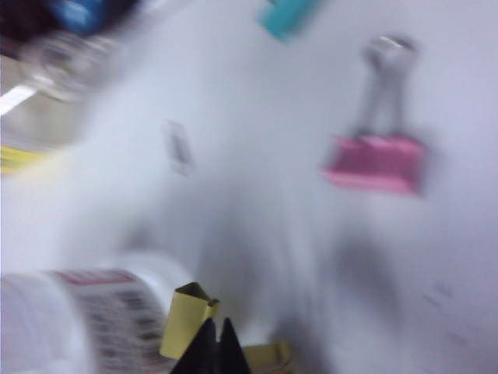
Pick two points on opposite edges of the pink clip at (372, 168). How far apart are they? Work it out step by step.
Real span ≈ 1.7 cm
Edges: (371, 189), (376, 137)
Apparent span = sqrt((376 - 371)^2 + (189 - 137)^2) = 52 px
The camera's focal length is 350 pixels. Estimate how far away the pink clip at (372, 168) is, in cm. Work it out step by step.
Distance = focal length * real span / apparent span = 350 * 1.7 / 52 = 11.4 cm
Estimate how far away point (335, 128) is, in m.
0.124
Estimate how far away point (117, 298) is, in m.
0.143
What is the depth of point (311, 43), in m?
0.135
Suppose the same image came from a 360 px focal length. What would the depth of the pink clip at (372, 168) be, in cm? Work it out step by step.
Distance = focal length * real span / apparent span = 360 * 1.7 / 52 = 11.8 cm
